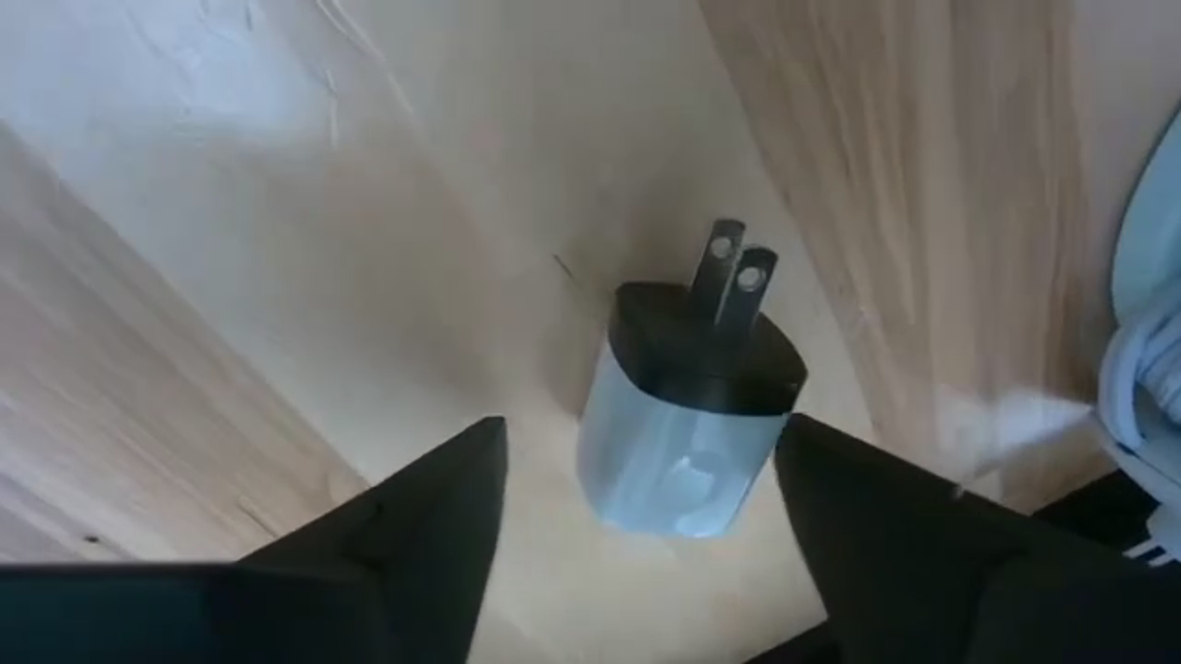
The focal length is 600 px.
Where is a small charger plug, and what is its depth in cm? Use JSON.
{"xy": [681, 423], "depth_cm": 9.2}
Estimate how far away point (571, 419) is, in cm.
12.5
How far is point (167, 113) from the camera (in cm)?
8.0
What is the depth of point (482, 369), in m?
0.113
